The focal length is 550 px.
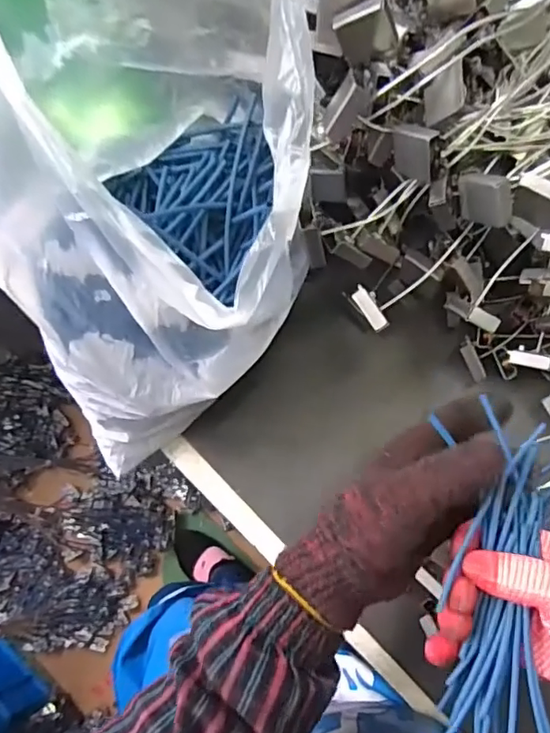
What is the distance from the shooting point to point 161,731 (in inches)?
10.82

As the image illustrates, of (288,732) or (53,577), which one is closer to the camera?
(288,732)

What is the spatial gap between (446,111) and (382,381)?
0.709 feet

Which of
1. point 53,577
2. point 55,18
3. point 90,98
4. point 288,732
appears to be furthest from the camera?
point 53,577

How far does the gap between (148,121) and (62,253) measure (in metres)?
0.115

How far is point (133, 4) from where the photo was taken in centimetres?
32.7

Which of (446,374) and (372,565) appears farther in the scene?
(446,374)

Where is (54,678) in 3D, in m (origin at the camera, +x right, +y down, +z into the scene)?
(-0.449, 0.643, 1.113)

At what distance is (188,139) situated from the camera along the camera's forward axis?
42.7 centimetres

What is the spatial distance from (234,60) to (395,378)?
25.8 cm

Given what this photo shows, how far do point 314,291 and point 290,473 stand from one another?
0.517 feet

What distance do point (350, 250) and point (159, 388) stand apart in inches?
6.20

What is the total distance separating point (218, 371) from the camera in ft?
1.244

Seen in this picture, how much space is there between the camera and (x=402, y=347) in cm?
47.6

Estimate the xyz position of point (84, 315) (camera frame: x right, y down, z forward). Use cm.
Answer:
(-10.8, -2.7, 34.4)

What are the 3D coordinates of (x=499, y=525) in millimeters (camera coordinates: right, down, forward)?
(128, 91, 293)

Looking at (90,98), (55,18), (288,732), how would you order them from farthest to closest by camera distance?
(90,98), (55,18), (288,732)

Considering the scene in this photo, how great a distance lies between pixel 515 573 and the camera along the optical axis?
0.895 feet

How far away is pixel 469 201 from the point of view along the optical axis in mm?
344

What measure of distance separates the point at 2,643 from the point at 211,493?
903mm

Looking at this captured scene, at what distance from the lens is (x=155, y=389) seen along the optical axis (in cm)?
37.9

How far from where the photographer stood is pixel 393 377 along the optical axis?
480 millimetres
